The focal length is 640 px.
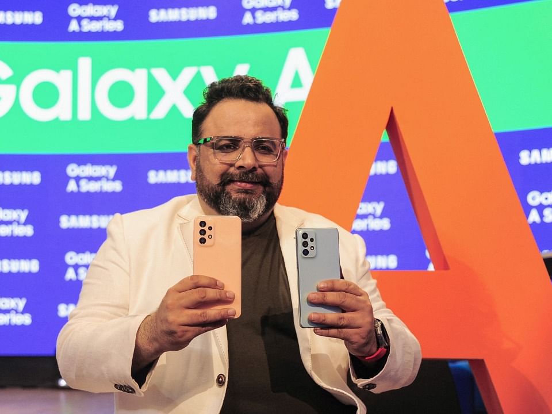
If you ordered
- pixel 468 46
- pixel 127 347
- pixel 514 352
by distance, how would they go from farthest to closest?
pixel 468 46
pixel 514 352
pixel 127 347

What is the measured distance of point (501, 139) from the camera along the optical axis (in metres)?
3.71

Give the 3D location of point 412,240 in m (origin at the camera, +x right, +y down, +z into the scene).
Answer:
(0.80, 0.20, 3.84)

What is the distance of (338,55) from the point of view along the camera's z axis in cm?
246

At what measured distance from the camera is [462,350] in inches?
89.1

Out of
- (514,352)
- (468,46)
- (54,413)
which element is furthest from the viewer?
(468,46)

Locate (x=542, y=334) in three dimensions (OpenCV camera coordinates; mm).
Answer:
(916, 441, 2269)

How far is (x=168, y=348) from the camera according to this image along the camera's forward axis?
1479mm

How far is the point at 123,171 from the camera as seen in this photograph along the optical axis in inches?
163

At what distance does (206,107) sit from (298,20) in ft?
7.54

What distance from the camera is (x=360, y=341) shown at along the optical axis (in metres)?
1.54

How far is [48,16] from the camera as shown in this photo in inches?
170

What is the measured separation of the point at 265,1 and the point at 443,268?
2.51 meters

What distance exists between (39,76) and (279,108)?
2.66m

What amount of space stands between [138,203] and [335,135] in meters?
2.07

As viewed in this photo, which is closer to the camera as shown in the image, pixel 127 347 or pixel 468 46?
pixel 127 347

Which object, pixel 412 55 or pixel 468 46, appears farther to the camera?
pixel 468 46

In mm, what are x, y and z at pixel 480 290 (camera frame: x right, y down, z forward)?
(713, 290, 2289)

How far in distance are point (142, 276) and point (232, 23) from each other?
110 inches

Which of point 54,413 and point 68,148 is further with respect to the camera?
point 68,148

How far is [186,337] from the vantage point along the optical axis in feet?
4.70

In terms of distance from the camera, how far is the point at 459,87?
7.93 ft

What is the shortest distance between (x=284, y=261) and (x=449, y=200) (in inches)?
29.5
